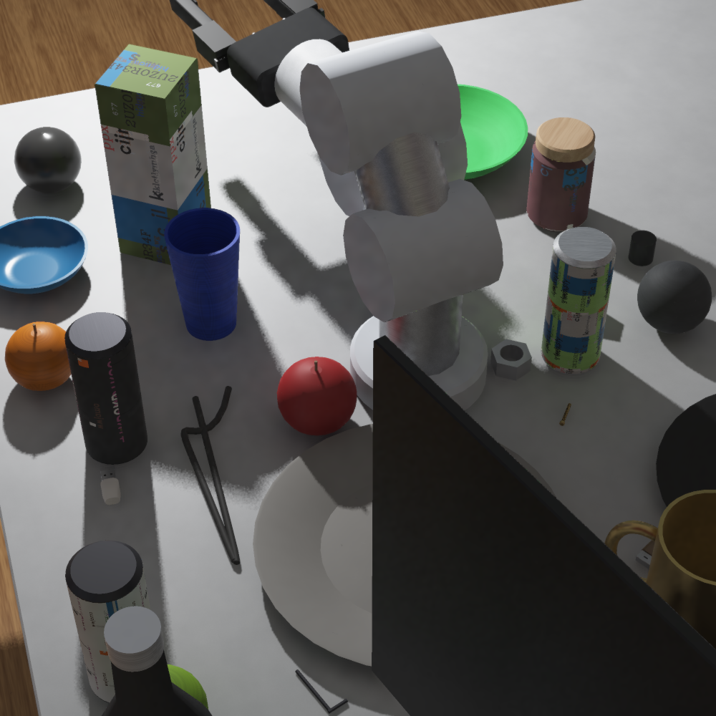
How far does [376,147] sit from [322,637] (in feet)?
1.26

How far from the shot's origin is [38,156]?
4.890 feet

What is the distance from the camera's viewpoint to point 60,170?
1499 mm

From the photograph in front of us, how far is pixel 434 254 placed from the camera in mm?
1202

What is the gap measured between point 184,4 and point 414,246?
1.458 feet

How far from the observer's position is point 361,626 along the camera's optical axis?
114.8 centimetres

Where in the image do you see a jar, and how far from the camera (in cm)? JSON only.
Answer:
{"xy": [561, 174], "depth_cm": 143.5}

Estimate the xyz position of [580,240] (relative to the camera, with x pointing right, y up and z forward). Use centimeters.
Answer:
(18.8, 9.9, 127.7)

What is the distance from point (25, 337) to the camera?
130.8cm

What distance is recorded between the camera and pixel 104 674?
3.547ft

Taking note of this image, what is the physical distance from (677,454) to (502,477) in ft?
1.78

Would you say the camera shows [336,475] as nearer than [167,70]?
Yes

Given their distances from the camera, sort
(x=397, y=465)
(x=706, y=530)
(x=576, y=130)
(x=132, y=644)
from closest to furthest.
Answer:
1. (x=132, y=644)
2. (x=397, y=465)
3. (x=706, y=530)
4. (x=576, y=130)

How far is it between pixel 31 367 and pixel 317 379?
25.0 cm

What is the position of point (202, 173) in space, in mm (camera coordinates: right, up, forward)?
(-148, 176, 1440)

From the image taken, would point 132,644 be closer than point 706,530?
Yes

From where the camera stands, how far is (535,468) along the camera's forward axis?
127.3 centimetres

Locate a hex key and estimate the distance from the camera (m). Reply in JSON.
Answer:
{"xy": [318, 696], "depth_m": 1.113}

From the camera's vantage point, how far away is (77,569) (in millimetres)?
1033
